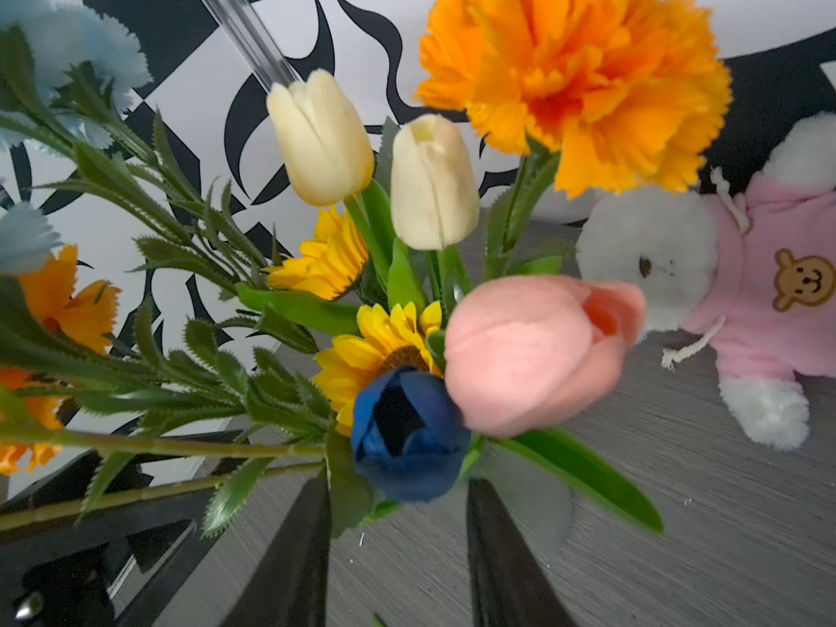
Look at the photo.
A time-of-flight sensor at the camera times light round trips. Which gives the longer round trip: the white teddy bear near (809, 275) or the yellow sunflower near (328, 267)?

The white teddy bear

From the viewpoint of someone standing in front of the camera but facing away from the lens, on which side, left or right, does the white teddy bear near (809, 275) sit relative to the yellow sunflower near (328, 267)?

Right

Which way could the white teddy bear near (809, 275) slide in the image and risk hitting the pink tulip near (540, 335), right or left?

Left

After turning the printed photo 180 degrees, which side of the yellow sunflower near (328, 267) is the pink tulip near (540, 335) on, right or left?

Left

